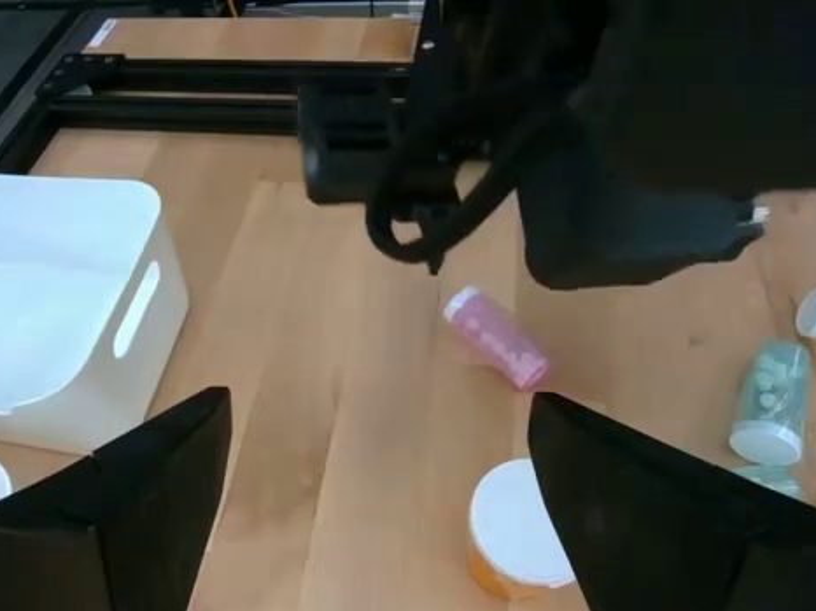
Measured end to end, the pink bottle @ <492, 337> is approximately 6.6 cm.
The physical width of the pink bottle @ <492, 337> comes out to 2.4 cm.
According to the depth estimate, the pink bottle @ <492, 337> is 31.8 cm from the camera.
